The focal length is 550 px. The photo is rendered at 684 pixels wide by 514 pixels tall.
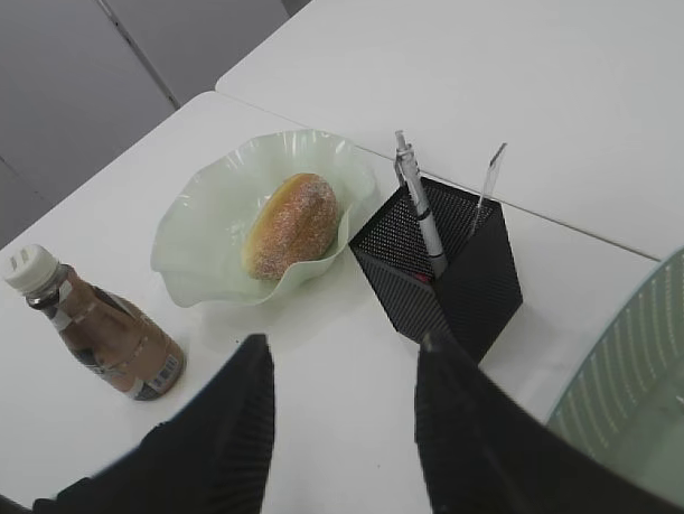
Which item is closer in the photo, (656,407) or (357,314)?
(656,407)

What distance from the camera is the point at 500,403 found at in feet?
0.288

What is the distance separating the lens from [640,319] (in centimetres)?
29.6

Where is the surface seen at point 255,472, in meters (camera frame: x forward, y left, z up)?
(0.101, 0.015, -0.038)

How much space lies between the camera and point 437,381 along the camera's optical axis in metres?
0.099

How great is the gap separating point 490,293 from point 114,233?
487mm

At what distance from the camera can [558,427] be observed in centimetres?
26.9

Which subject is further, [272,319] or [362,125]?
[362,125]

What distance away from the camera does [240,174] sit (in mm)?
581

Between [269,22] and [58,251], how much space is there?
1.013 m

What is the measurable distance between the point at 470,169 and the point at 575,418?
287 millimetres

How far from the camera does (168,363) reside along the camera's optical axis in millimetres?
468

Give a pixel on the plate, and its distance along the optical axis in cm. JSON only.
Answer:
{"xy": [200, 237], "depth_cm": 55.7}

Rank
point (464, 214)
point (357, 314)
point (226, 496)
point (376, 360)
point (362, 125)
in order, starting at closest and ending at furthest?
point (226, 496)
point (464, 214)
point (376, 360)
point (357, 314)
point (362, 125)

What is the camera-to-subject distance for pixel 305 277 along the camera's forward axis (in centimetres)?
46.9

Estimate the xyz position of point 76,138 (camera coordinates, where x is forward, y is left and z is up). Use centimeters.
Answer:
(127.9, 61.5, 27.6)

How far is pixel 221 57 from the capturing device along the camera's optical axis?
1.413 metres

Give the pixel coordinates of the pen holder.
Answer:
(440, 272)

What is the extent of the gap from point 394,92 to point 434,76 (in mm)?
50
